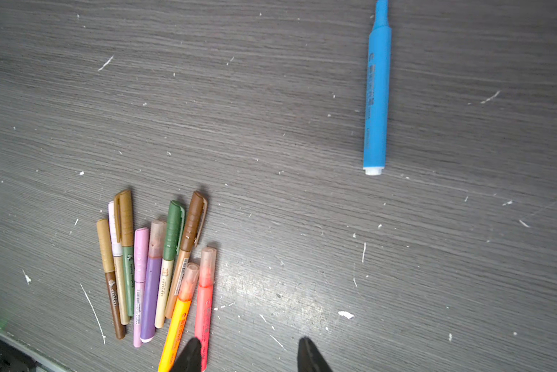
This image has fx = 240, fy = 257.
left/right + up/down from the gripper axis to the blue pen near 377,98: Right by 9.0 cm, up by 7.7 cm.
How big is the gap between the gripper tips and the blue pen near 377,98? 18.0 cm.
